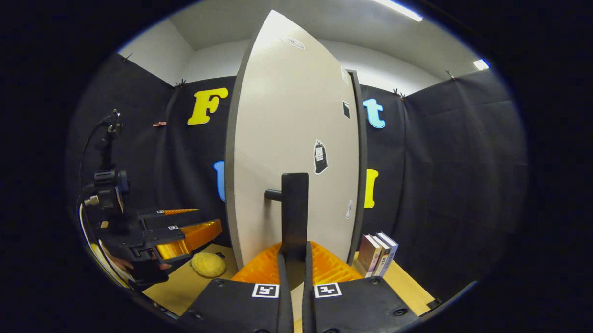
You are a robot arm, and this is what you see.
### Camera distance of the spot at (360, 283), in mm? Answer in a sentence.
The distance from the camera to the spot at (360, 283) is 55 millimeters.

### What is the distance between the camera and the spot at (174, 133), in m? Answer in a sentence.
Measured from the camera, the spot at (174, 133) is 0.832 meters away.

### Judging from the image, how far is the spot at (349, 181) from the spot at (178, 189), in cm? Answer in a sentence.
Between the spot at (349, 181) and the spot at (178, 189), the distance is 103.9 centimeters.

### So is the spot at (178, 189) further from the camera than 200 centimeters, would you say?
No.

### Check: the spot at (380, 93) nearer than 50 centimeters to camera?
No.

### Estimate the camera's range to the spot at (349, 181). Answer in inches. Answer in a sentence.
Relative to the camera, the spot at (349, 181) sits at a depth of 12.7 inches.

